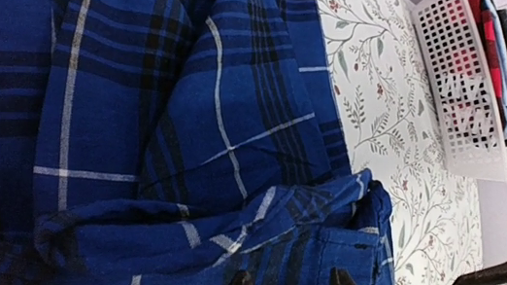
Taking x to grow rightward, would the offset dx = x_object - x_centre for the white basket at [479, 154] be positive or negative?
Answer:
Positive.
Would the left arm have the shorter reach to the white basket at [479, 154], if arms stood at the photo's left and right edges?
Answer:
No.
